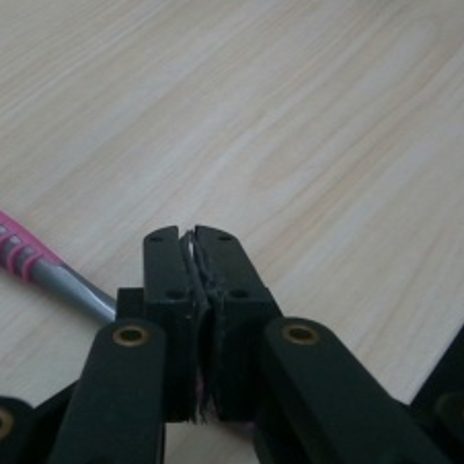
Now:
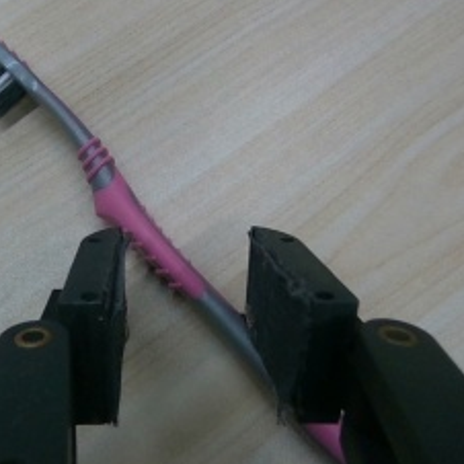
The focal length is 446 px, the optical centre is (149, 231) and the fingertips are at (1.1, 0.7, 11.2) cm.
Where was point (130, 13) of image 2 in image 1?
out of view
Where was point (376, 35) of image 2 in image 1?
[182, 65]
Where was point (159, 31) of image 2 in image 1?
out of view
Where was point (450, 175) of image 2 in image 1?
[259, 177]
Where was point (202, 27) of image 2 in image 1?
[21, 77]
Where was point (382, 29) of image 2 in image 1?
[187, 60]
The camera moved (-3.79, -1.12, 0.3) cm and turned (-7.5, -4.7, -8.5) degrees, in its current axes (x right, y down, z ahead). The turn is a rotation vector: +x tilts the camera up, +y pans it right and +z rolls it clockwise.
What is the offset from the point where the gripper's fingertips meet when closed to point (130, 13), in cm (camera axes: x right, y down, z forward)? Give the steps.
In image 1: out of view, so can't triangulate
Depth by eye ≈ 14.2 cm
Right of the camera = (x − centre x) × depth / focal length = (130 − 149) × 14.2 / 446 = -0.6 cm
Down from the camera = (y − centre y) × depth / focal length = (13 − 231) × 14.2 / 446 = -6.9 cm
From the fingertips = (right, down, depth) − fingertips = (-0.6, -6.9, 14.2) − (1.1, 0.7, 11.2) = (-1.7, -7.6, 3.0) cm
Between the fingers? no
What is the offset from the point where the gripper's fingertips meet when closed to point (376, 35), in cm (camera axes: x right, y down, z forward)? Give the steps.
In image 1: (182, 65)
Lens distortion: small
Without the rotation = (182, 65) rotated by (7.5, 4.7, 8.5) degrees = (253, 3)
Parallax in x = 253 − 376 = -123 px
Pixels from centre = 253 − 149 = 104 px
Depth = (focal length × move right − pixels from centre × move ahead) / parallax = (446 × (-3.79) − 104 × 0.3) / (-123) = (-1690.34 − 31.2) / (-123) = -1721.54 / (-123) = 14.0 cm
Right of the camera = (x − centre x) × depth / focal length = (376 − 149) × 14.0 / 446 = 7.1 cm
Down from the camera = (y − centre y) × depth / focal length = (35 − 231) × 14.0 / 446 = -6.2 cm
From the fingertips = (right, down, depth) − fingertips = (7.1, -6.2, 14.0) − (1.1, 0.7, 11.2) = (6.0, -6.9, 2.8) cm
Between the fingers? no
